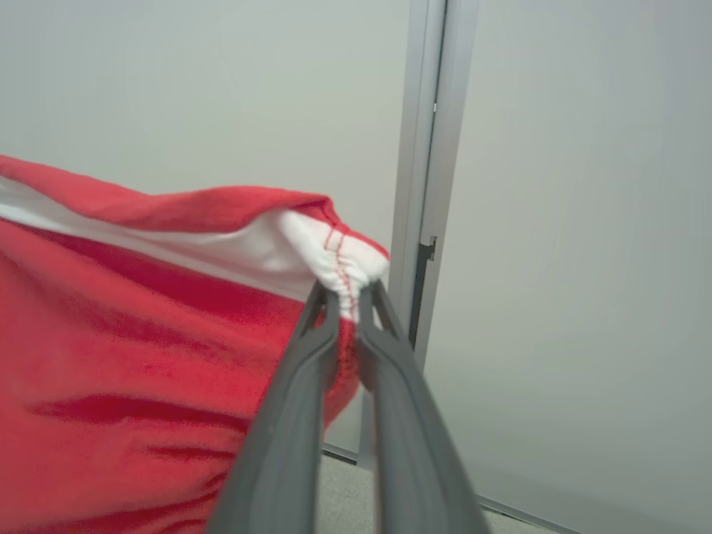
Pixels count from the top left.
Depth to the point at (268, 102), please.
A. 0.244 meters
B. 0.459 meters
B.

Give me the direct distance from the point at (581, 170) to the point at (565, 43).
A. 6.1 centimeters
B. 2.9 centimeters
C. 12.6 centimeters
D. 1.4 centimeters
C.

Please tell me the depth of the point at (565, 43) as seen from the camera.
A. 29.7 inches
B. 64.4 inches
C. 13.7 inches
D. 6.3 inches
C.

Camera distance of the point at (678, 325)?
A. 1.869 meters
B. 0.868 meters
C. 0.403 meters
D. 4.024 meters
C.

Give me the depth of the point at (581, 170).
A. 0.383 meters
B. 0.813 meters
A.

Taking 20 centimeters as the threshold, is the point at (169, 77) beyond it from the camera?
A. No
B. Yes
B.

